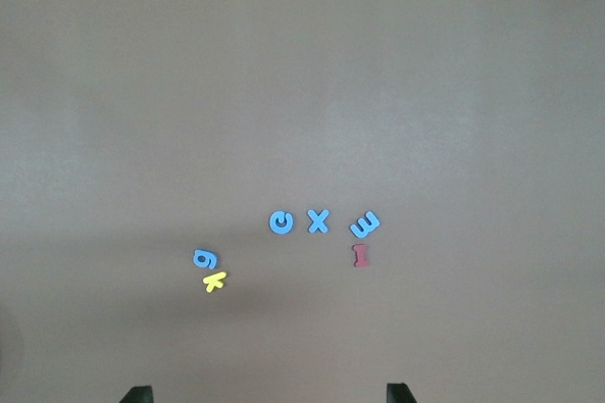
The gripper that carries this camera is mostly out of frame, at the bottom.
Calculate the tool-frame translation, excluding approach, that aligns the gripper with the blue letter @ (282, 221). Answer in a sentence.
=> You'd move 0.3 inches left and 1.9 inches up.
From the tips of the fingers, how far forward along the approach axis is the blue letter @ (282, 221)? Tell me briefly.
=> About 15.5 inches, forward only.
